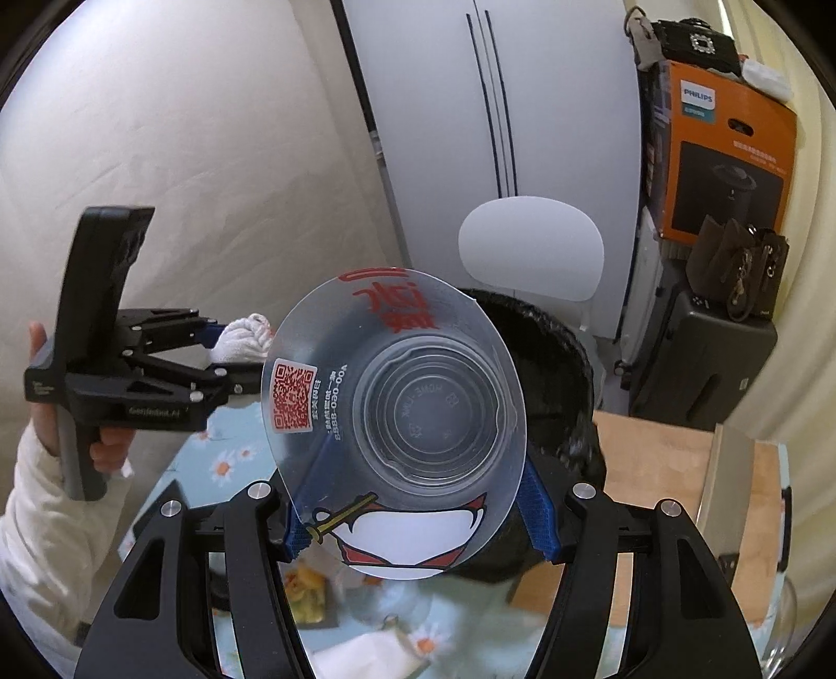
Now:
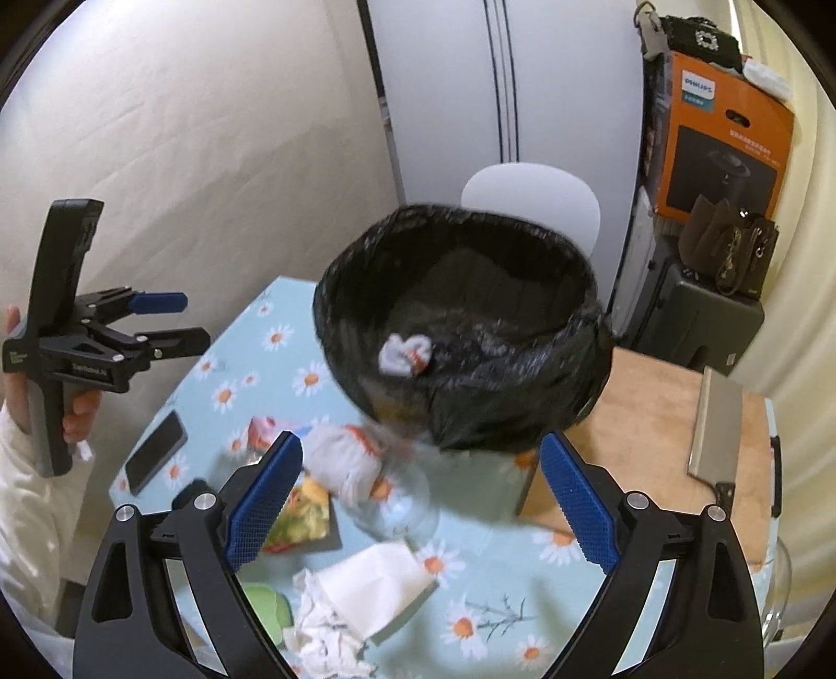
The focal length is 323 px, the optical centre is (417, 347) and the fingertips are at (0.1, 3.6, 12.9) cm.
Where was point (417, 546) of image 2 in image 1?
[410, 629]
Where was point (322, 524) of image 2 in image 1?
[318, 610]
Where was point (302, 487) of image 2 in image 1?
[298, 573]
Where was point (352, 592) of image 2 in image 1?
[347, 672]
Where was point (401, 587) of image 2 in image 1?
[392, 670]
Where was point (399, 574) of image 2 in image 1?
[391, 659]
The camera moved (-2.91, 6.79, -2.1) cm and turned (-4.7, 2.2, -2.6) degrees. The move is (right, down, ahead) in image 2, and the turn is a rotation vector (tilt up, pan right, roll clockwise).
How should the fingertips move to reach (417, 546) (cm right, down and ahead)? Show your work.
Match in image 1: (410, 629)
Lens distortion: too large to triangulate
Estimated depth ≈ 27.9 cm
Right of the camera ≈ 0.1 cm
Down from the camera ≈ 19.9 cm
Offset = (right, down, depth) - fingertips = (0.1, 19.9, 27.9) - (0.1, 3.6, 12.9) = (0.0, 16.3, 15.0) cm
Between the fingers? no
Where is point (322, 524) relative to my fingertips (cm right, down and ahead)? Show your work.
Match in image 1: (318, 610)
Lens distortion: too large to triangulate
Estimated depth ≈ 27.2 cm
Right of the camera ≈ -9.3 cm
Down from the camera ≈ 17.4 cm
Offset = (right, down, depth) - fingertips = (-9.3, 17.4, 27.2) - (0.1, 3.6, 12.9) = (-9.4, 13.8, 14.3) cm
Between the fingers? no
